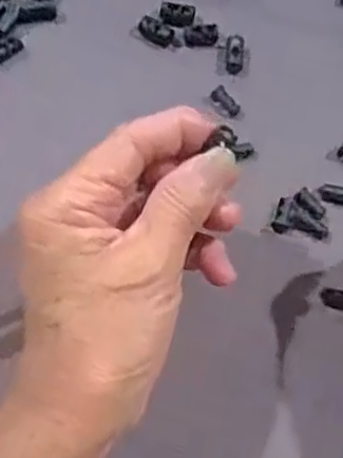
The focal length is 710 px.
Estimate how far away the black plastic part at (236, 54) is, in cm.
36.6
